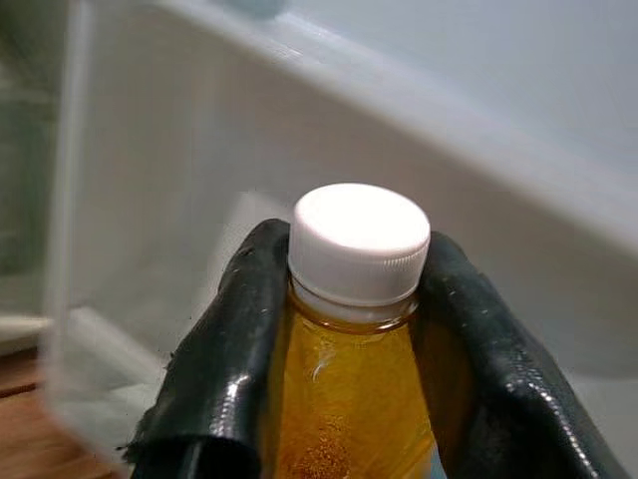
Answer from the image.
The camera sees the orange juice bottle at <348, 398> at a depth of 9 centimeters.
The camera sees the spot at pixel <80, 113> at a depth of 20 centimeters.
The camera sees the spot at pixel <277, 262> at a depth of 8 centimeters.
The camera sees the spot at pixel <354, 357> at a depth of 8 centimeters.
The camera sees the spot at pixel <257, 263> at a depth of 7 centimeters.
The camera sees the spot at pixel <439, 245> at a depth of 8 centimeters.
